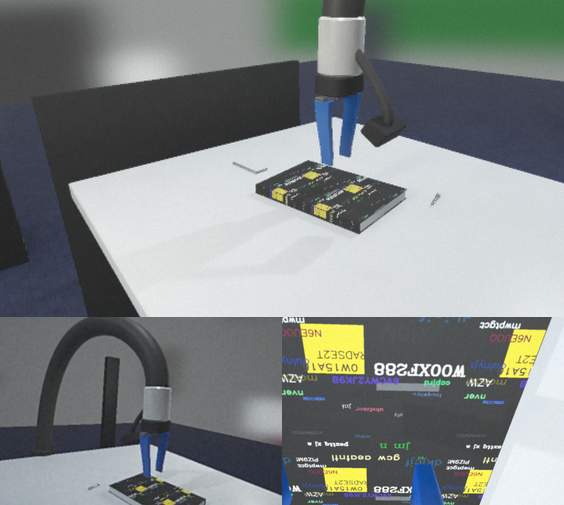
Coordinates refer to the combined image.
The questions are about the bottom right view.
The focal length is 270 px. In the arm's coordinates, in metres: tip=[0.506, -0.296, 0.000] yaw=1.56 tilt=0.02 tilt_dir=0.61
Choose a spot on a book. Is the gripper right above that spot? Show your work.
Book: pixel (375, 382)
Spot straight below the gripper: (360, 401)
Gap right in the picture ~ 0.007 m
Gap up in the picture ~ 0.010 m
Picture right, in the arm's axes = (cos(yaw), sin(yaw)) = (cos(1.56), sin(1.56)) = (0.011, 1.000)
Picture up, in the arm's axes = (-sin(yaw), cos(yaw)) = (-1.000, 0.011)
Move = gap right * picture right + gap up * picture up = 0.007 * (0.011, 1.000) + 0.010 * (-1.000, 0.011) = (-0.010, 0.007) m
Target = tip + move = (0.506, -0.296) + (-0.010, 0.007) = (0.496, -0.289) m
Length of the move = sqrt((-0.010)**2 + 0.007**2) = 0.012 m
Lined up (within 0.02 m)? 0.012 < 0.02, so yes
